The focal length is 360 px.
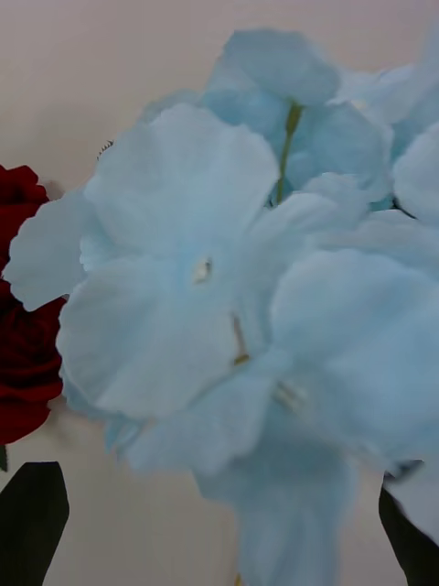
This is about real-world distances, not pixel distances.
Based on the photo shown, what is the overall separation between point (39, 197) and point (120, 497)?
19.6 cm

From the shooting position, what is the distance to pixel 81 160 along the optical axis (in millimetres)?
230

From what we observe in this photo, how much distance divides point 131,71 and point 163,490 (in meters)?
0.249

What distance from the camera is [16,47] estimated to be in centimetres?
25.3

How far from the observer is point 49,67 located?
0.241 meters

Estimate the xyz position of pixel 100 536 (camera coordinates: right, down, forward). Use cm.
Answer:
(-7.3, 15.4, 22.7)

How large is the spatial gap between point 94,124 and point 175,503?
235 millimetres

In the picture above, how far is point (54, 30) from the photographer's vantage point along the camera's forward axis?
23.9cm

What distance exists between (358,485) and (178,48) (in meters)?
0.248

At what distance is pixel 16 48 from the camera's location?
9.98 inches

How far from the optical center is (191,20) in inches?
7.84

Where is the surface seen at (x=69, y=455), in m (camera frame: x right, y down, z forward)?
(-0.096, 0.107, 0.236)

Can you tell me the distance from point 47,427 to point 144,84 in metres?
0.229

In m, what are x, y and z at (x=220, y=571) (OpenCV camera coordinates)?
(0.003, 0.152, 0.194)

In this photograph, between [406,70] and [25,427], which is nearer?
[406,70]

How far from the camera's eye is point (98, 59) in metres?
0.225

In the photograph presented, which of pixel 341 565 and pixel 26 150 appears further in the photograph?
pixel 26 150

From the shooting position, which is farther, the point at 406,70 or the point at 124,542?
the point at 124,542

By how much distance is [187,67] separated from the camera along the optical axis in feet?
0.657

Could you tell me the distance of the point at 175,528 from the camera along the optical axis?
205 millimetres
